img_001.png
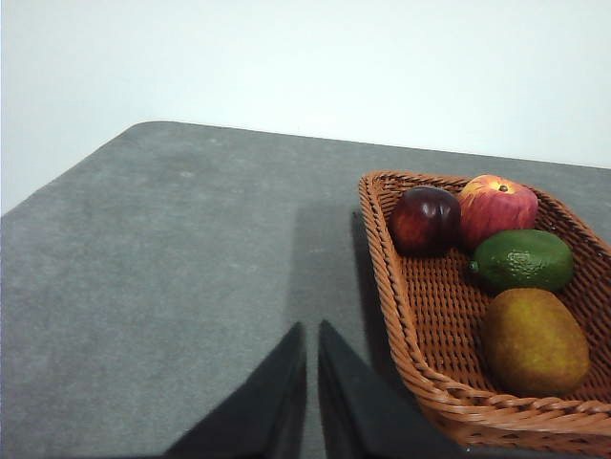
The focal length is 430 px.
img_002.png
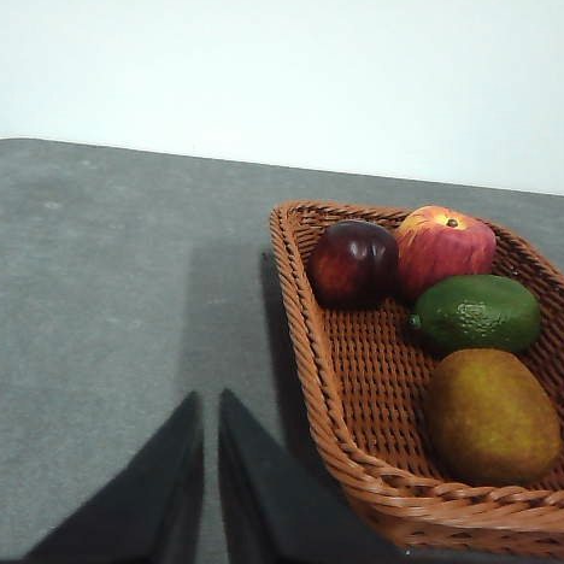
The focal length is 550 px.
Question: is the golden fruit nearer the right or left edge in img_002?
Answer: Right.

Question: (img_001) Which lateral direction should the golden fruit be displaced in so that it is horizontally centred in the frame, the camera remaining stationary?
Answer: Left.

